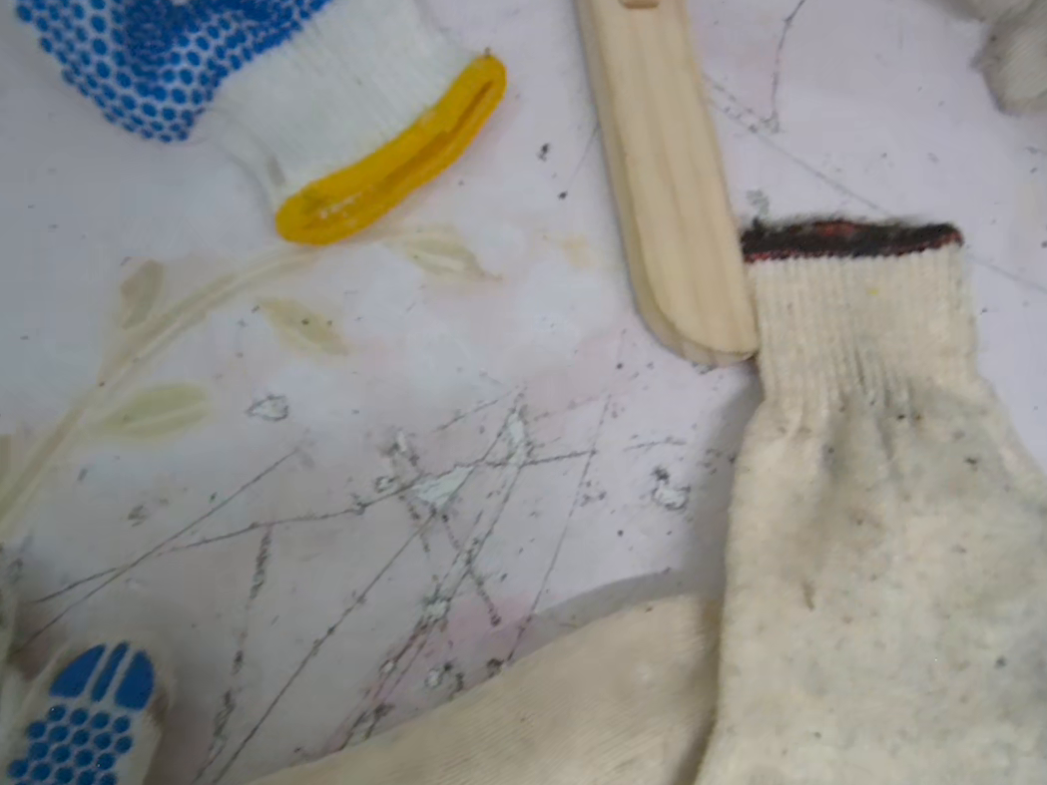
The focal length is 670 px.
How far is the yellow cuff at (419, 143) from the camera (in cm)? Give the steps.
Real span ≈ 7.3 cm
Opposite edges: (290, 240), (505, 80)
Span in pixels = √((505 − 290)² + (240 − 80)²) = 268 px
Depth = focal length × real span / span in pixels = 670 × 7.3 / 268 = 18.2 cm
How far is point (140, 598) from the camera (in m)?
0.173
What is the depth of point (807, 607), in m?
0.176
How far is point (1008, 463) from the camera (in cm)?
19.8
